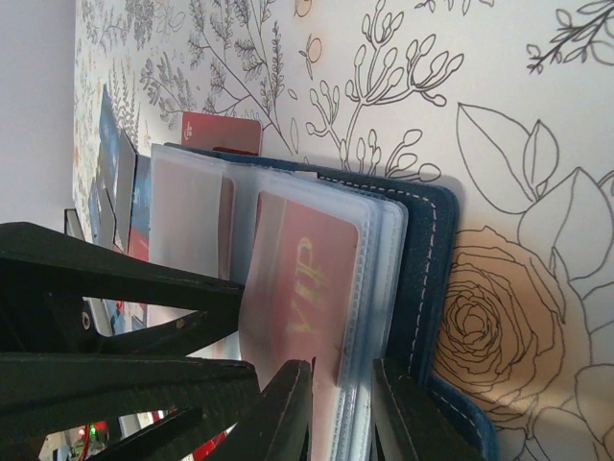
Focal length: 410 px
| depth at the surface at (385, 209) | 9 centimeters |
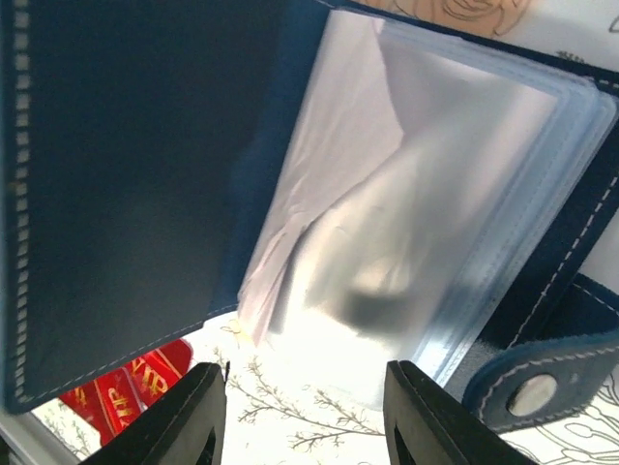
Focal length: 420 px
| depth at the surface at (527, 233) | 8 centimeters |
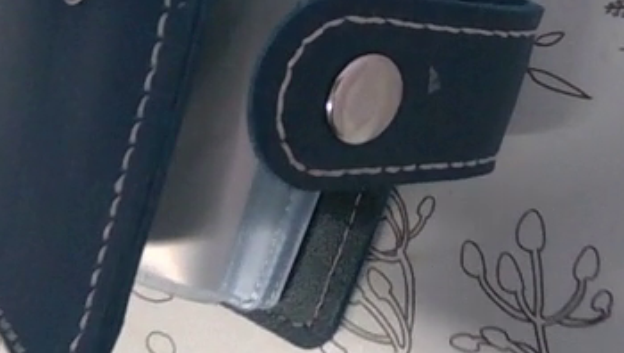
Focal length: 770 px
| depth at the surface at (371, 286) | 12 centimeters |
